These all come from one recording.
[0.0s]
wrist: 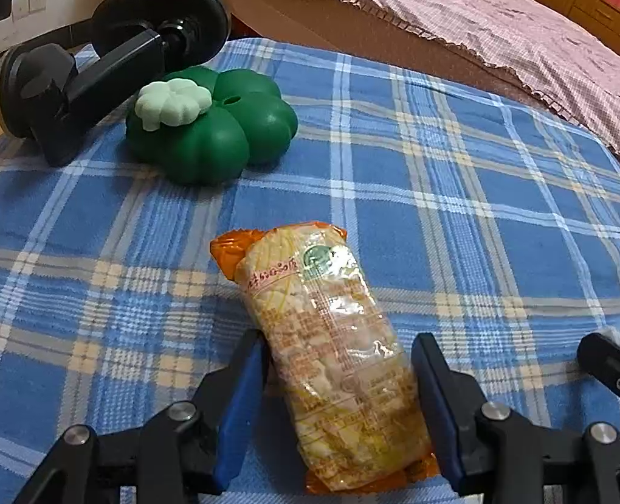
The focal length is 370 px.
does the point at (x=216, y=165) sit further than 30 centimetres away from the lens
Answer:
no
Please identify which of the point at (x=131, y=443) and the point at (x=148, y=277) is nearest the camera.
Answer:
The nearer one is the point at (x=131, y=443).
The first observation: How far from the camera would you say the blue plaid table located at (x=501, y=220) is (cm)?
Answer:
20.2 centimetres.
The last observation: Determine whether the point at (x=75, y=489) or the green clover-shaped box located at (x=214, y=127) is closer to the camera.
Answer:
The point at (x=75, y=489) is closest.
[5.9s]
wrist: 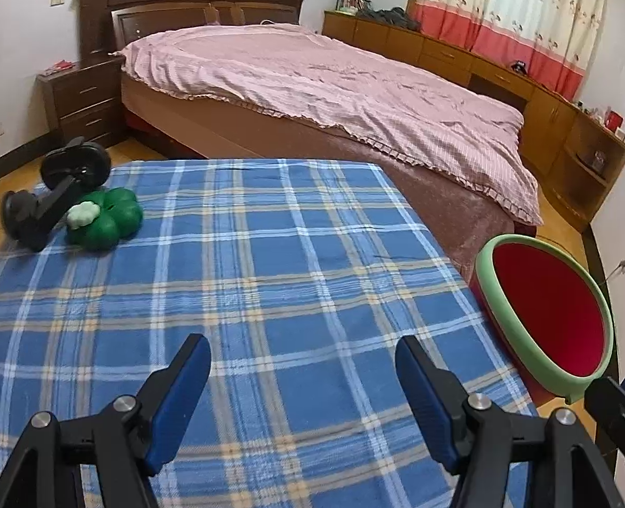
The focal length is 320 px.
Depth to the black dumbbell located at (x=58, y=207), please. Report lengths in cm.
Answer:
I'd estimate 27.8 centimetres.
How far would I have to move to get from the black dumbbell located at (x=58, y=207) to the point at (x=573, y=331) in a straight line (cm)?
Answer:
Just about 72.4 centimetres.
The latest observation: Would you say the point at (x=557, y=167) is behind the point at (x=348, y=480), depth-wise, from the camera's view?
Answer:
yes
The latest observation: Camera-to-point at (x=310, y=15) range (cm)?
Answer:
266.5 centimetres.
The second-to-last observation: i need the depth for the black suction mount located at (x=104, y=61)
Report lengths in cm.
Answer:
Depth: 17.1 centimetres.
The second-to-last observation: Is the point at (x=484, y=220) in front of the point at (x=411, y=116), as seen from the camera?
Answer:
yes
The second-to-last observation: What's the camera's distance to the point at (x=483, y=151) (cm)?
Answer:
24.4 centimetres.
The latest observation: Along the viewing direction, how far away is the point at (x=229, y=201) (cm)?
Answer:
Somewhere near 38.1 centimetres.
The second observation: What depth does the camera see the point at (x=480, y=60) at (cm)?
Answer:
Around 224.7 centimetres.
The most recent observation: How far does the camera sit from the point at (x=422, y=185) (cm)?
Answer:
I'd say 79.7 centimetres.
